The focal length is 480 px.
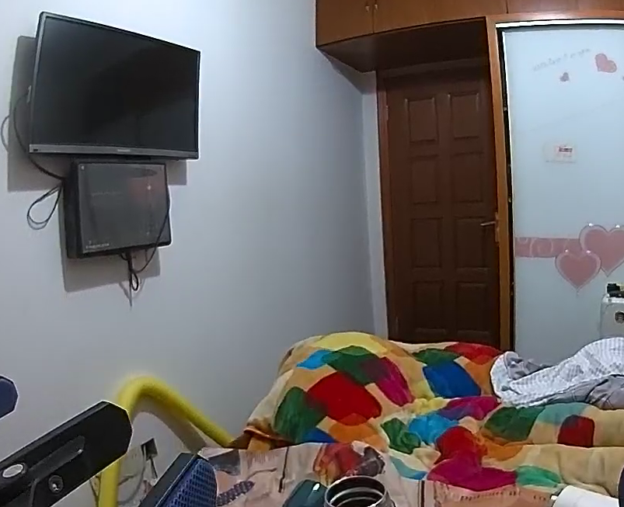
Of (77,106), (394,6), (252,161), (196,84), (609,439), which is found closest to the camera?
(609,439)

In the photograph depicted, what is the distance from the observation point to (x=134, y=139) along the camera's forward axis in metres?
1.500

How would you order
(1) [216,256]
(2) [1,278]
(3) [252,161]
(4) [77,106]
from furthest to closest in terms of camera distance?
(3) [252,161], (1) [216,256], (4) [77,106], (2) [1,278]

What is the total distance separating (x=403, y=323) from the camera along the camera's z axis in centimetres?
320.3

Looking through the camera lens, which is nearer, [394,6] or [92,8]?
[92,8]

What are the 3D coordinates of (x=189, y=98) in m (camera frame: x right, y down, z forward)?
(-0.475, -0.585, 1.718)

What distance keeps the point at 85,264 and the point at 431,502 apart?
4.011ft

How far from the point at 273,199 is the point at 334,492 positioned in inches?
80.11

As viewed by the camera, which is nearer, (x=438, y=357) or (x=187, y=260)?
(x=438, y=357)

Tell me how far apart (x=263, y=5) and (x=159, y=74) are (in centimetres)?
92.6

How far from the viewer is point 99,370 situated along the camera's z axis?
1.420 m

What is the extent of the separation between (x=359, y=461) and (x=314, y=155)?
207.0cm

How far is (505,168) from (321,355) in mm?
1475

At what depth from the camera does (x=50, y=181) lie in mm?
1314

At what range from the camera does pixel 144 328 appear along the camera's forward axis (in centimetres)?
160.6

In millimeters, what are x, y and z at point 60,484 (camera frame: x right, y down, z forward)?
(-75, 60, 112)

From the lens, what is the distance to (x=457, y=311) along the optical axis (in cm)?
298.5

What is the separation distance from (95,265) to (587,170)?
2110mm

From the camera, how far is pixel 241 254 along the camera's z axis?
2102 millimetres

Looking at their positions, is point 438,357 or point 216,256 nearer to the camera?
point 438,357

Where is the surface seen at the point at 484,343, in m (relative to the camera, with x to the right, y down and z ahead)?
(1.089, 0.564, 2.877)

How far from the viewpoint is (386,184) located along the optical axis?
3.193 metres

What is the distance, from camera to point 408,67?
3052 mm
